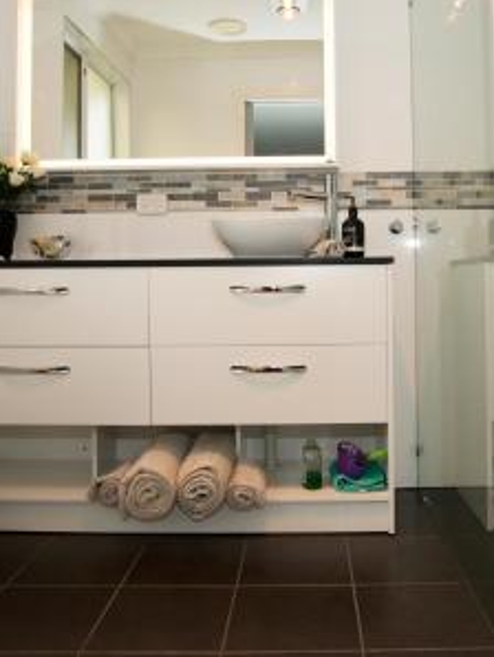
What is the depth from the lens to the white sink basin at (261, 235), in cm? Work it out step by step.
Edge pixels: (213, 229), (326, 229)
Physical span across the line of sight ≈ 38.2 cm
Span in the image = 326 - 213 = 113 px
Focal length ≈ 600 px
Depth = focal length * physical span / span in the image = 600 * 38.2 / 113 = 202.8 cm
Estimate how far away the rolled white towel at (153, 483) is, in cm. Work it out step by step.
Edge pixels: (162, 434), (141, 521)
Physical span across the line of sight ≈ 25.7 cm
Span in the image = sqrt((162 - 141)^2 + (521 - 434)^2) = 89 px
Depth = focal length * physical span / span in the image = 600 * 25.7 / 89 = 173.3 cm
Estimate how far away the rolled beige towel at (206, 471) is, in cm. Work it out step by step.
Edge pixels: (218, 433), (193, 520)
Physical span across the line of sight ≈ 26.2 cm
Span in the image = sqrt((218 - 193)^2 + (520 - 433)^2) = 91 px
Depth = focal length * physical span / span in the image = 600 * 26.2 / 91 = 172.7 cm
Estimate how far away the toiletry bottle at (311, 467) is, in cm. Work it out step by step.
Edge pixels: (312, 438), (312, 490)
Physical span across the line of sight ≈ 17.2 cm
Span in the image = 490 - 438 = 52 px
Depth = focal length * physical span / span in the image = 600 * 17.2 / 52 = 198.5 cm
